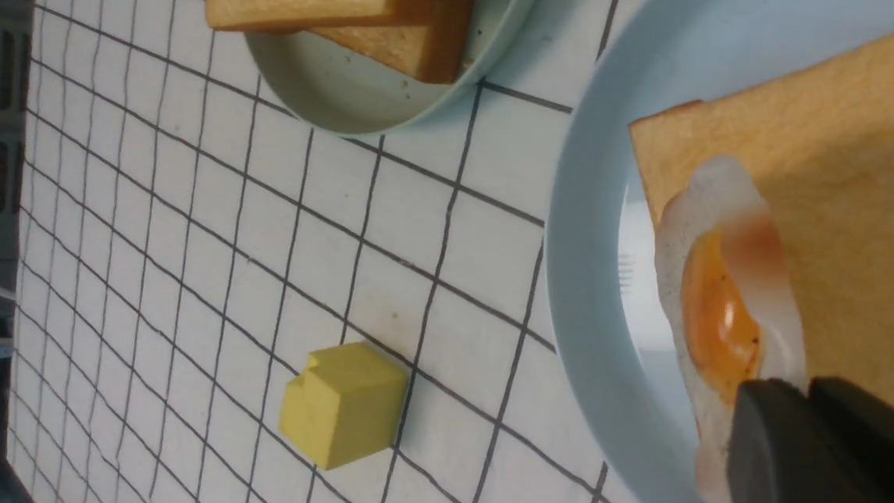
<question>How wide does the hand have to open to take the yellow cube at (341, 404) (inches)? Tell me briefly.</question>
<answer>The real width of the yellow cube at (341, 404) is roughly 2.0 in.</answer>
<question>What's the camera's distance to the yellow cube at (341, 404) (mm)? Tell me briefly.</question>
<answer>From where the picture was taken, the yellow cube at (341, 404) is about 288 mm away.</answer>
